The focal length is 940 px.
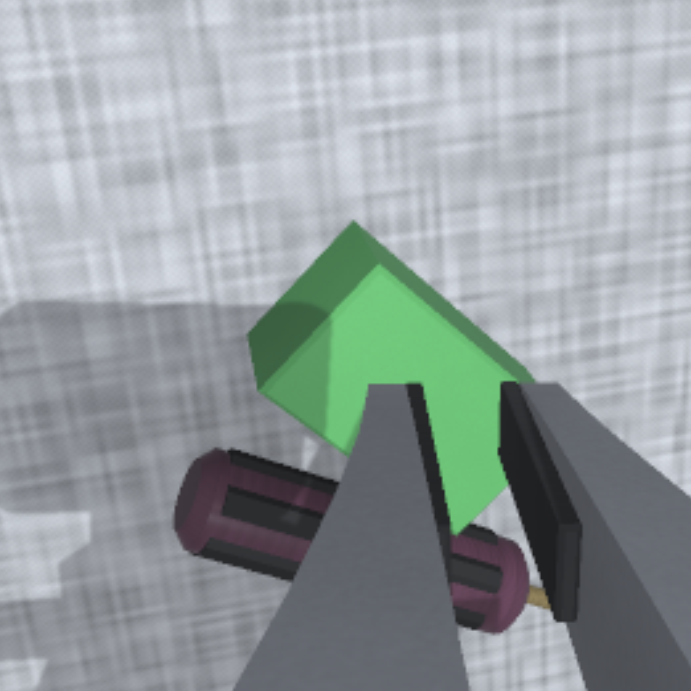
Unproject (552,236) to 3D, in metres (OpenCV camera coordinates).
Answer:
(0.044, -0.023, 0.200)

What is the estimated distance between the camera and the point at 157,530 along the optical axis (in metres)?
0.214

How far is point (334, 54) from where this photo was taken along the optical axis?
0.174m

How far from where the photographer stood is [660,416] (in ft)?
0.741

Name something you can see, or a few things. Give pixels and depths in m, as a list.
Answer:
- screwdriver (287,512): 0.194 m
- block (387,340): 0.173 m

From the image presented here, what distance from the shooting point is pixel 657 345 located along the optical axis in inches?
8.54

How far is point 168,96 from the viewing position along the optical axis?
0.172 meters

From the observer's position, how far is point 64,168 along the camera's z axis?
0.175 meters

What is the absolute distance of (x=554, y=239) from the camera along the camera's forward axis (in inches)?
7.88

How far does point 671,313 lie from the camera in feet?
0.701
